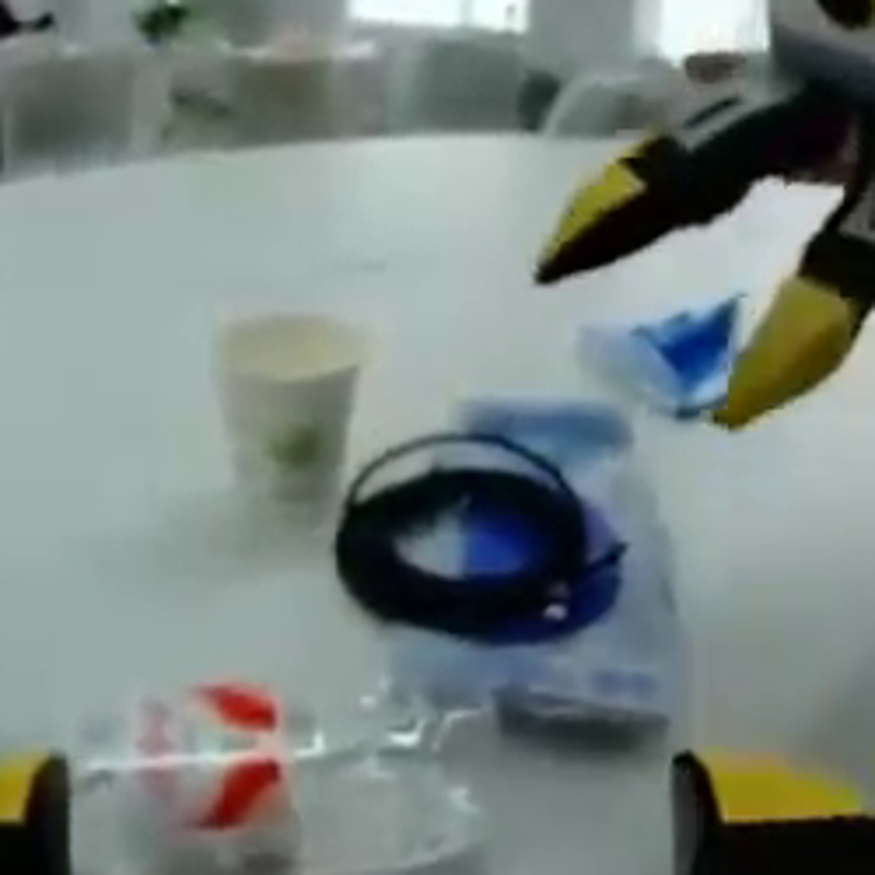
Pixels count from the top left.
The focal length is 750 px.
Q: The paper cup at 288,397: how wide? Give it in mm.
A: Maybe 60 mm.
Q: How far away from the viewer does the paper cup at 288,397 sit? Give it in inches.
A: Depth: 12.6 in.
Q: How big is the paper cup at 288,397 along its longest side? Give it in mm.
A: It's 88 mm long.
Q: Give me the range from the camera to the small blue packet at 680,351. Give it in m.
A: Estimated at 0.499 m.
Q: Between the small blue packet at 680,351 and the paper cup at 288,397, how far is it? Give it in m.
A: ~0.319 m
